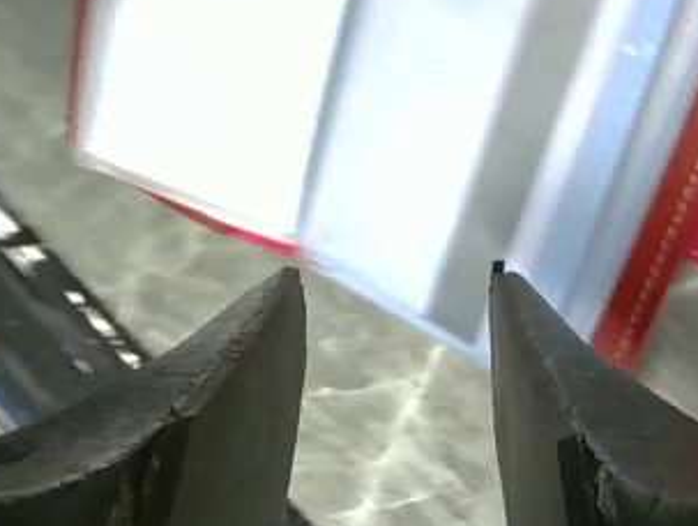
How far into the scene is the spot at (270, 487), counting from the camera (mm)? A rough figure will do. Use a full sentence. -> The distance from the camera to the spot at (270, 487) is 124 millimetres.
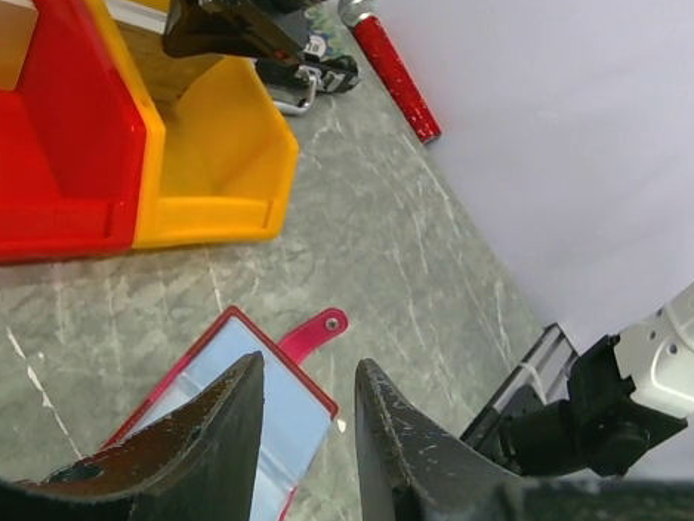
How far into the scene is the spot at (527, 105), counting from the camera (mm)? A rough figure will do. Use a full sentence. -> The distance from the camera to the spot at (527, 105) is 742 millimetres.
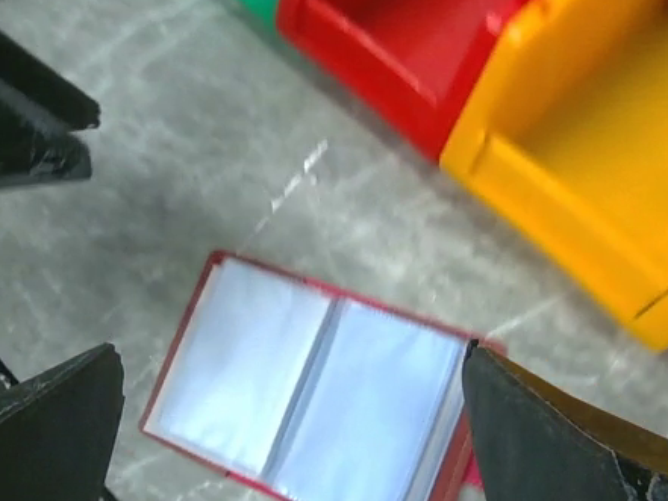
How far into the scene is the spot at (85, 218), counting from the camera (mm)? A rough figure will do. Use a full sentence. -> The distance from the camera to the spot at (85, 218) is 353 millimetres.
